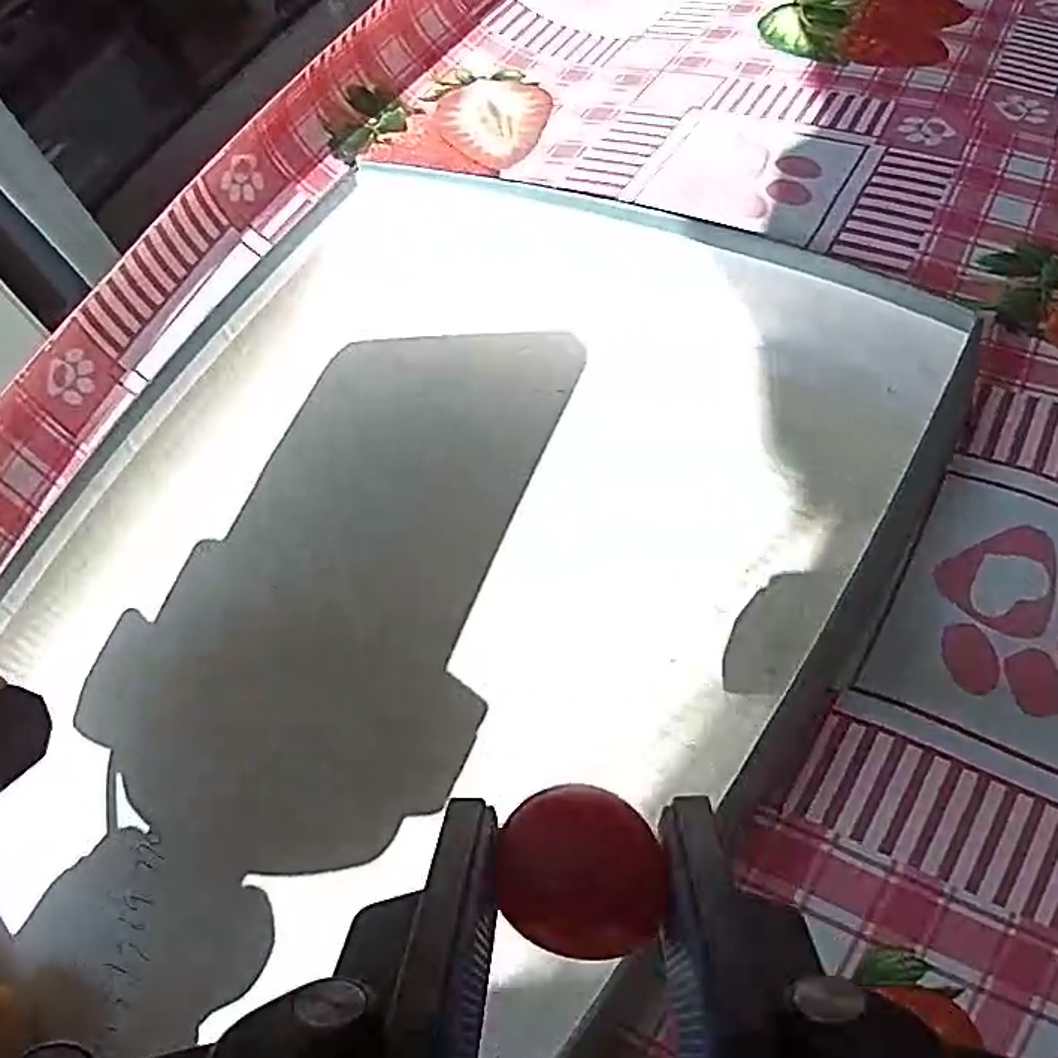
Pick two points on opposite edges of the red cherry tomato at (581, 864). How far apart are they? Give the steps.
Physical size ≈ 2.2 cm
Edge pixels: (581, 785), (581, 958)
Size in the image = 958 − 785 = 173 px
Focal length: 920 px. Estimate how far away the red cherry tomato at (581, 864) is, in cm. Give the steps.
Distance = focal length × physical size ÷ size in the image = 920 × 2.2 ÷ 173 = 11.7 cm
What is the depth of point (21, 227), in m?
1.108
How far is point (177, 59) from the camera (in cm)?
152.5
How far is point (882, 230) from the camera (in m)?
0.250
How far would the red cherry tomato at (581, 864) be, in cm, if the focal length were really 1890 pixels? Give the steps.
Distance = focal length × physical size ÷ size in the image = 1890 × 2.2 ÷ 173 = 24.0 cm
